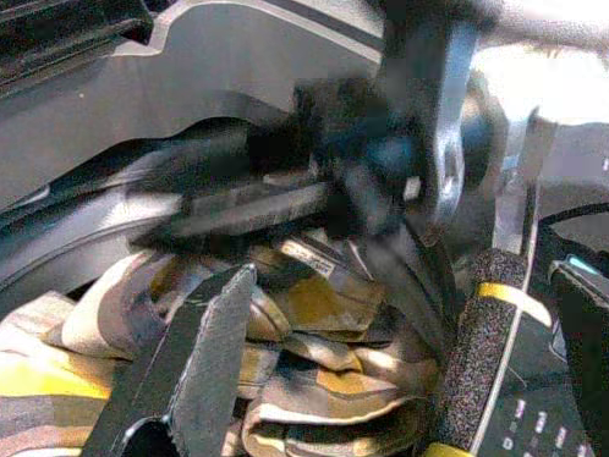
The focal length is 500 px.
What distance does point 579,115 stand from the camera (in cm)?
20.8

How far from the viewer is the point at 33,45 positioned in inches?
11.49

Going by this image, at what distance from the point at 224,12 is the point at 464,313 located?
26.1cm

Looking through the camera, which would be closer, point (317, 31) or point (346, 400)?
point (346, 400)

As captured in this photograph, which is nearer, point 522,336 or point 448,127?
point 448,127

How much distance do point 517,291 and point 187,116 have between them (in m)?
0.275

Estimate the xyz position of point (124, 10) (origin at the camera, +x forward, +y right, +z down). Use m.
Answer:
(0.327, -0.119, -0.144)

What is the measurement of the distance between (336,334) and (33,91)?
0.229 metres

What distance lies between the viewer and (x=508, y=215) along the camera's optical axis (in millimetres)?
240

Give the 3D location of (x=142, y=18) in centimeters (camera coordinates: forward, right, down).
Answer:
(33.2, -10.8, -14.1)

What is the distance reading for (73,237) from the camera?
0.400 meters

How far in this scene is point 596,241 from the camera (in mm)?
239

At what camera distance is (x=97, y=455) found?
0.213 feet

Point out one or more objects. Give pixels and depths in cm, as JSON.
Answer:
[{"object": "cloth", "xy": [302, 374], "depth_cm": 28.6}]

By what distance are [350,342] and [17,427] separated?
17.3 cm

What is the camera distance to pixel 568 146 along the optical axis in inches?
8.52

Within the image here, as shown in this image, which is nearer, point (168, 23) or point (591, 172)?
point (591, 172)

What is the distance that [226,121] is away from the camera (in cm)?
40.4
